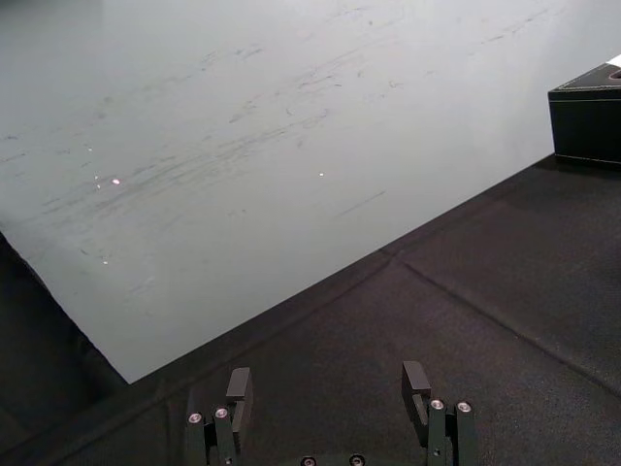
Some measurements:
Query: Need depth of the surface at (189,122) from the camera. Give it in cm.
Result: Around 61.8 cm.
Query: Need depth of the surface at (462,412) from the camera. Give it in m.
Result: 0.133 m from the camera.
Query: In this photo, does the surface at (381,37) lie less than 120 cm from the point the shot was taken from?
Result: yes
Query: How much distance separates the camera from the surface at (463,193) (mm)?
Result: About 826 mm.
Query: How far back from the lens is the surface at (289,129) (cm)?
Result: The surface at (289,129) sits about 66.4 cm away.
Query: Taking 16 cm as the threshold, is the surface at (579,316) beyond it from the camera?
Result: yes
